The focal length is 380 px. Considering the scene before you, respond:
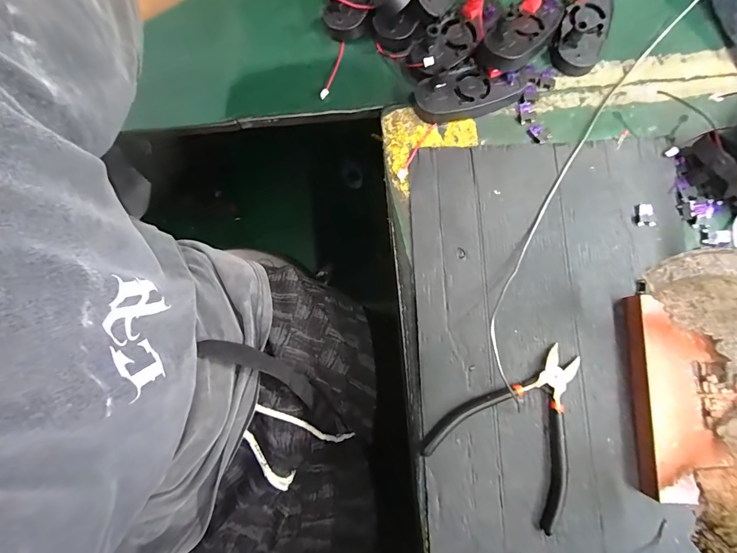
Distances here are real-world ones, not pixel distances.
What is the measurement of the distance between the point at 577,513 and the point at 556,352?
139 millimetres

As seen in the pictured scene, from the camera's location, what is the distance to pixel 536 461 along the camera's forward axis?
13.23 inches

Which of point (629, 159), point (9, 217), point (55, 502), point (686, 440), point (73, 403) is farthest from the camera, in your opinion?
point (629, 159)

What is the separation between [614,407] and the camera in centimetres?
34.5

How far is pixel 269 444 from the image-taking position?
420 millimetres

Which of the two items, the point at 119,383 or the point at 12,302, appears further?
the point at 119,383

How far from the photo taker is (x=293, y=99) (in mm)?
405

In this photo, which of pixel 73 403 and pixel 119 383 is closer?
pixel 73 403

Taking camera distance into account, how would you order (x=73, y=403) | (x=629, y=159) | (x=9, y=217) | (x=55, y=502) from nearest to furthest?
1. (x=9, y=217)
2. (x=73, y=403)
3. (x=55, y=502)
4. (x=629, y=159)

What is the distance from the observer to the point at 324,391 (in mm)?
445

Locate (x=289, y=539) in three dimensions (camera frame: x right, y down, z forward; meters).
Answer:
(-0.094, 0.310, 0.445)

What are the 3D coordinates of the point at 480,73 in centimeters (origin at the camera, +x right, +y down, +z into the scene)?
(11.4, -20.7, 38.7)

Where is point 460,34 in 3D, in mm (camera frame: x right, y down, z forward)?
(97, -255, 399)

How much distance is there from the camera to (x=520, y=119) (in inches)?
15.41

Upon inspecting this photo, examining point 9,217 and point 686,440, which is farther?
point 686,440

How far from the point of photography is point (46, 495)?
0.198 meters

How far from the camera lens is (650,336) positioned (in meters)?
0.335

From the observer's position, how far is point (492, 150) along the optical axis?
0.387m

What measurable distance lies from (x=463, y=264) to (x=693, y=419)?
0.228 m

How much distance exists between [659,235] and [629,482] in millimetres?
228

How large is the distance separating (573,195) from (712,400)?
21.3cm

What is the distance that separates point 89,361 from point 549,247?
14.75 inches
